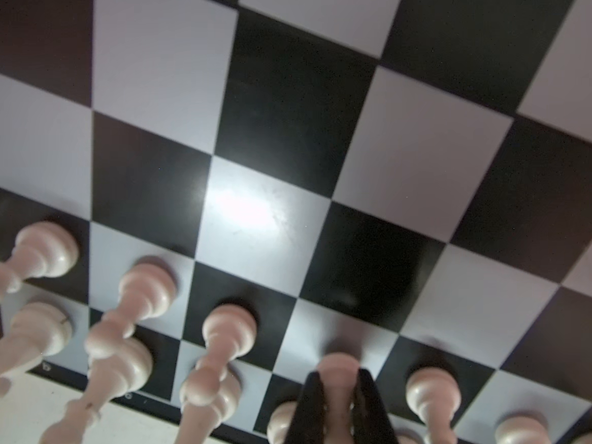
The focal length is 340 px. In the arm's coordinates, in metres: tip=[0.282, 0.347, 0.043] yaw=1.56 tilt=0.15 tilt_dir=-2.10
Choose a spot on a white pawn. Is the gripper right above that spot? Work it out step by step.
White pawn: pixel (337, 366)
Spot straight below the gripper: (336, 351)
Gap right in the image: about 0.002 m
Gap up in the image: about 0.005 m, ignoring height (the point only appears below the landing spot because of the viewpoint)
Image right, in the arm's axes = (cos(yaw), sin(yaw)) = (cos(1.56), sin(1.56)) = (0.011, 1.000)
Image up, in the arm's axes = (-sin(yaw), cos(yaw)) = (-1.000, 0.011)
Move = gap right * image right + gap up * image up = 0.002 * (0.011, 1.000) + 0.005 * (-1.000, 0.011) = (-0.005, 0.002) m
Goal = tip + move = (0.282, 0.347) + (-0.005, 0.002) = (0.277, 0.349) m
Length of the move = sqrt((-0.005)^2 + 0.002^2) = 0.005 m
Lined up (within 0.02 m)? 0.005 < 0.02, so yes
